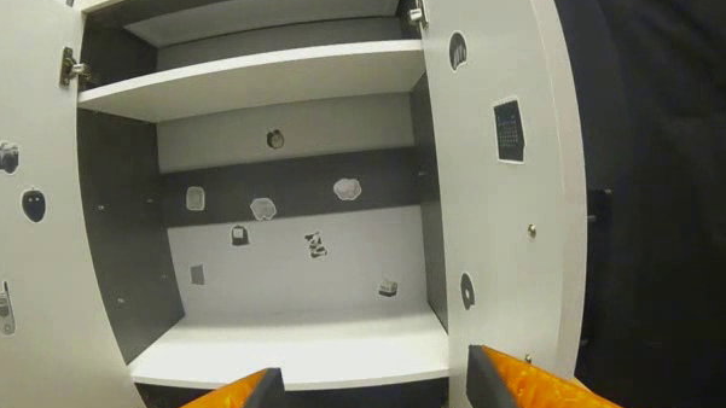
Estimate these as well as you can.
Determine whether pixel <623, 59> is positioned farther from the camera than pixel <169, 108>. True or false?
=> True
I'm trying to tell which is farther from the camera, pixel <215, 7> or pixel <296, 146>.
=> Pixel <296, 146>
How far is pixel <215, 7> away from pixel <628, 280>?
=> Approx. 136.1 centimeters
